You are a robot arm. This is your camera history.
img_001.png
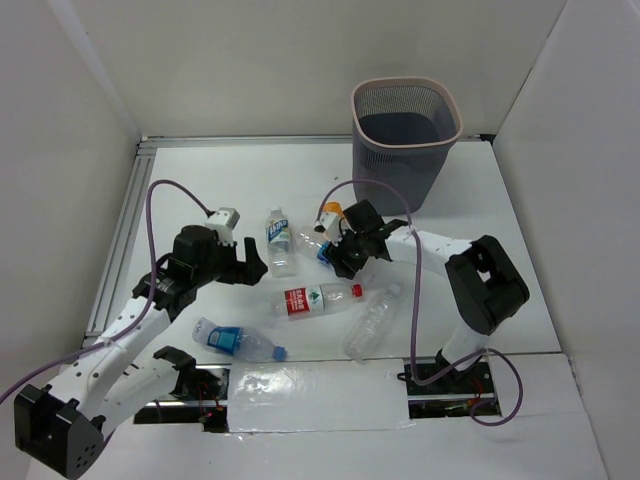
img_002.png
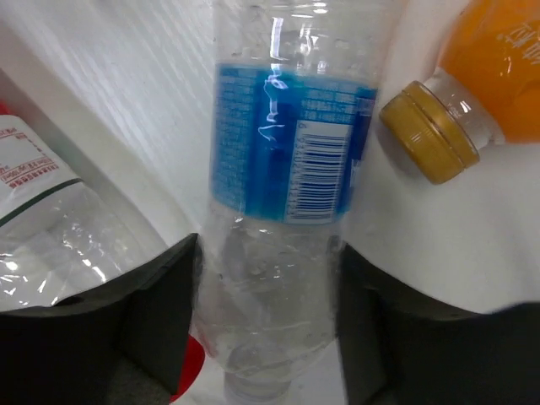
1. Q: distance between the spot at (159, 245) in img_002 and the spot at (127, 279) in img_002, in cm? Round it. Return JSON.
{"result_cm": 8}
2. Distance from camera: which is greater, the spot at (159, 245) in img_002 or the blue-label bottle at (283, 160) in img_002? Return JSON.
{"result": "spot at (159, 245) in img_002"}
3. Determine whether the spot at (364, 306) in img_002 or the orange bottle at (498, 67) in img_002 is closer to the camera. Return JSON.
{"result": "spot at (364, 306) in img_002"}
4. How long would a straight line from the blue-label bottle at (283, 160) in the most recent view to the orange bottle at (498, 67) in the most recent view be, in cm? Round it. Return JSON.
{"result_cm": 7}
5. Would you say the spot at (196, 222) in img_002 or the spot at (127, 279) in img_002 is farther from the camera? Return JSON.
{"result": "spot at (196, 222) in img_002"}
